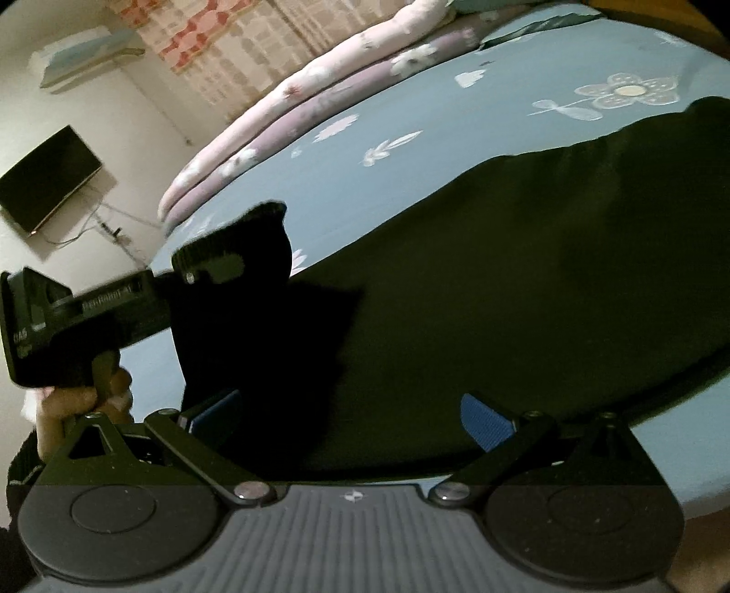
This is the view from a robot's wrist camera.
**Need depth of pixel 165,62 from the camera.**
202.9 centimeters

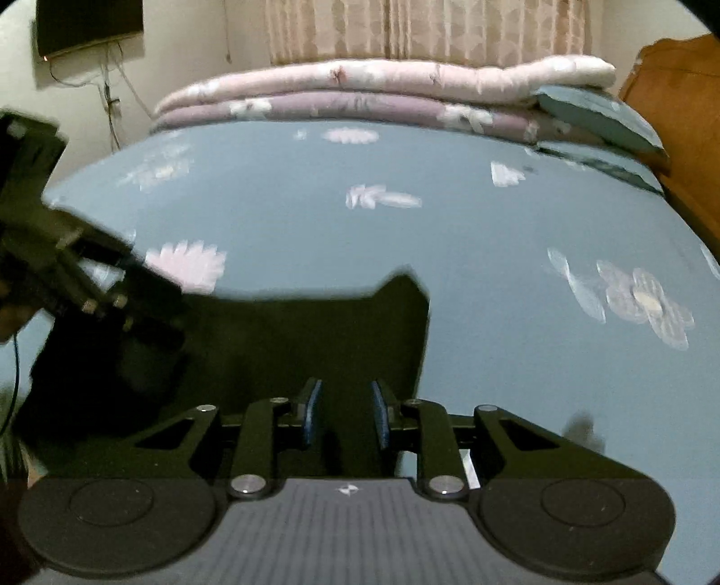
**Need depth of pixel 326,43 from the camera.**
203.7 centimeters

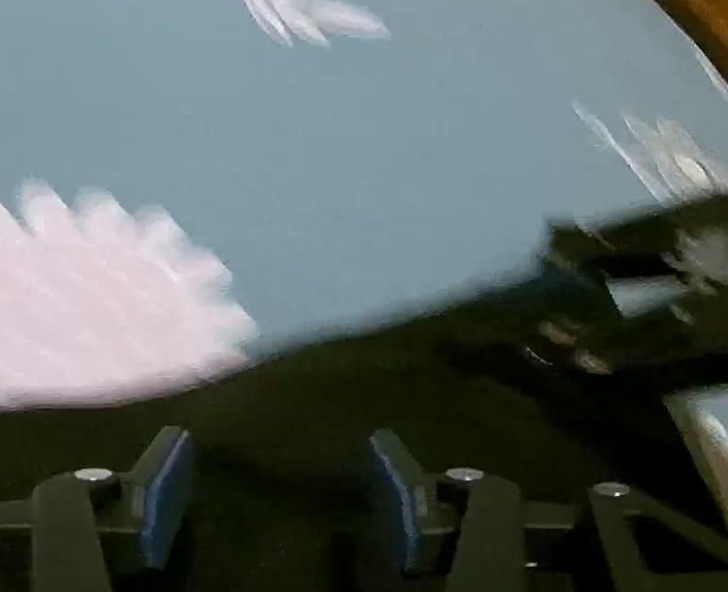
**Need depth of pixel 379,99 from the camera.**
39.6 centimeters

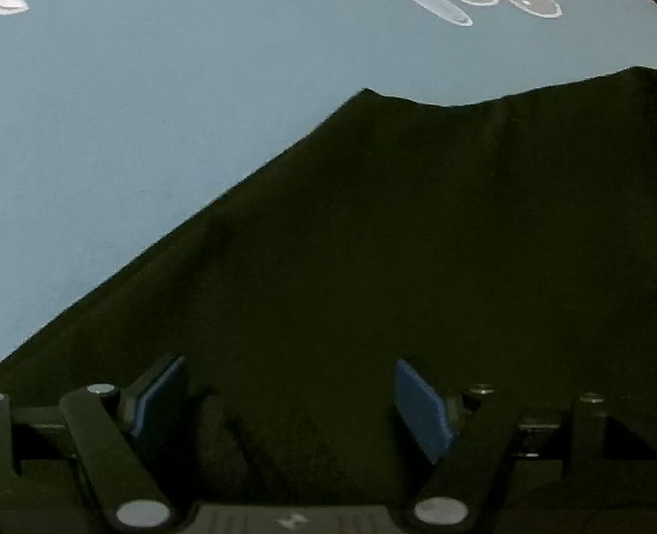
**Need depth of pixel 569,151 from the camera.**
27.6 centimeters

